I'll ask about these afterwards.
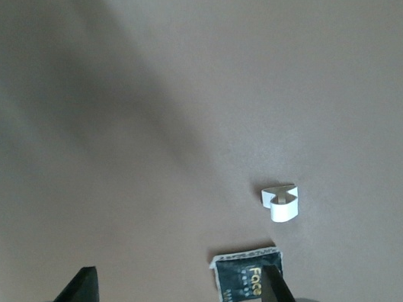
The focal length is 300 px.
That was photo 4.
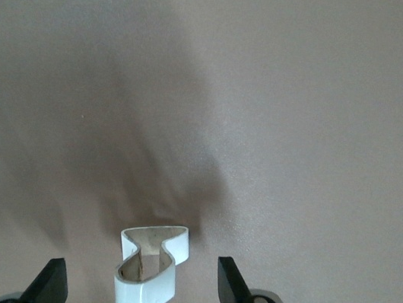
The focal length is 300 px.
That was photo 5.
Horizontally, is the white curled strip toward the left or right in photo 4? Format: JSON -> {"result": "right"}
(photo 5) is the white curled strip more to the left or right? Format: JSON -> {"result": "left"}
